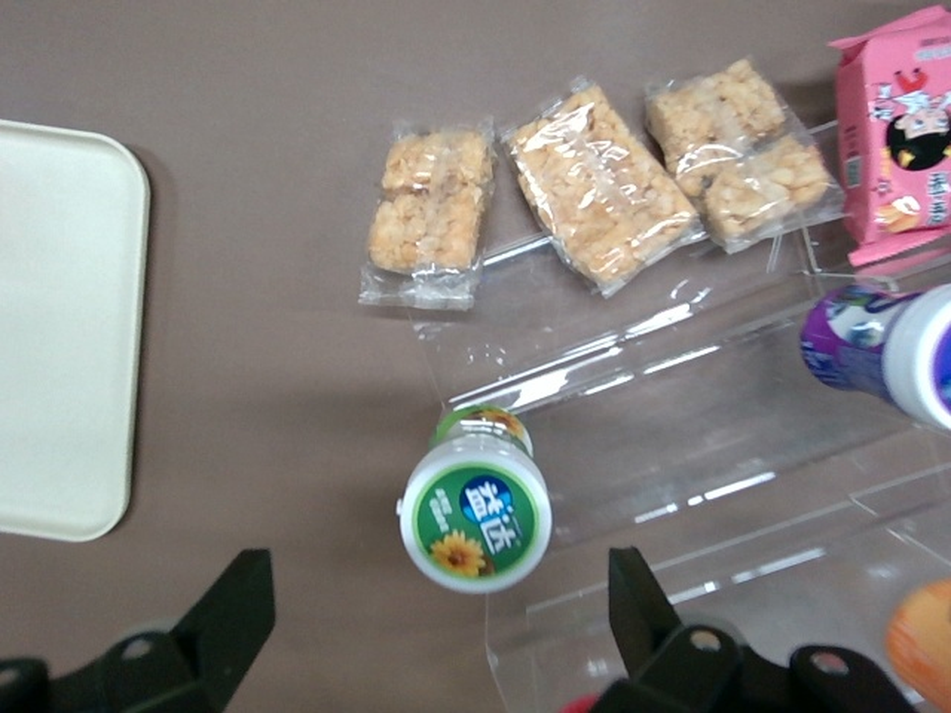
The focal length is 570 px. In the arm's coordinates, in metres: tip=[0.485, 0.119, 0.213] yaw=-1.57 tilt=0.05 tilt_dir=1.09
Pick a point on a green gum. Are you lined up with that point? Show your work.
Green gum: at (476, 514)
Where the gripper would land: (461, 491)
Offset right in the image ≈ 0.005 m
Offset up in the image ≈ -0.009 m
Image right, in the arm's axes = (cos(yaw), sin(yaw)) = (cos(-1.57), sin(-1.57)) = (0.001, -1.000)
Image up, in the arm's axes = (-sin(yaw), cos(yaw)) = (1.000, 0.001)
Move = offset right × image right + offset up × image up = 0.005 × (0.001, -1.000) + (-0.009) × (1.000, 0.001) = (-0.009, -0.005) m
Goal = tip + move = (0.485, 0.119) + (-0.009, -0.005) = (0.476, 0.114) m
Distance to move = √((-0.009)² + (-0.005)²) = 0.010 m
Lined up (within 0.02 m)? 0.010 < 0.02, so yes
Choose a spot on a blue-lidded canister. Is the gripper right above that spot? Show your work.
Blue-lidded canister: at (892, 354)
Where the gripper would land: (461, 491)
Offset right in the image ≈ 0.158 m
Offset up in the image ≈ 0.044 m
Image right, in the arm's axes = (cos(yaw), sin(yaw)) = (cos(-1.57), sin(-1.57)) = (0.001, -1.000)
Image up, in the arm's axes = (-sin(yaw), cos(yaw)) = (1.000, 0.001)
Move = offset right × image right + offset up × image up = 0.158 × (0.001, -1.000) + 0.044 × (1.000, 0.001) = (0.044, -0.158) m
Goal = tip + move = (0.485, 0.119) + (0.044, -0.158) = (0.529, -0.039) m
Distance to move = √(0.044² + (-0.158)²) = 0.164 m
Lined up (within 0.02 m)? 0.164 ≥ 0.02, so no
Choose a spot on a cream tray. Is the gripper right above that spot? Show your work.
Cream tray: at (60, 327)
Where the gripper would land: (461, 491)
Offset right in the image ≈ -0.278 m
Offset up in the image ≈ 0.056 m
Image right, in the arm's axes = (cos(yaw), sin(yaw)) = (cos(-1.57), sin(-1.57)) = (0.001, -1.000)
Image up, in the arm's axes = (-sin(yaw), cos(yaw)) = (1.000, 0.001)
Move = offset right × image right + offset up × image up = -0.278 × (0.001, -1.000) + 0.056 × (1.000, 0.001) = (0.056, 0.278) m
Goal = tip + move = (0.485, 0.119) + (0.056, 0.278) = (0.541, 0.397) m
Distance to move = √(0.056² + 0.278²) = 0.284 m
Lined up (within 0.02 m)? 0.284 ≥ 0.02, so no
